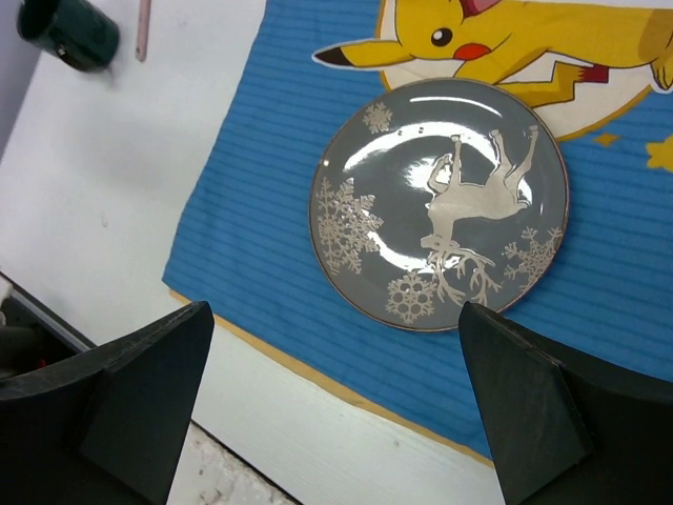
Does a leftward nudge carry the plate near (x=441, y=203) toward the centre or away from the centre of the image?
Toward the centre
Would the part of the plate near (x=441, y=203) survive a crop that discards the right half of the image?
No
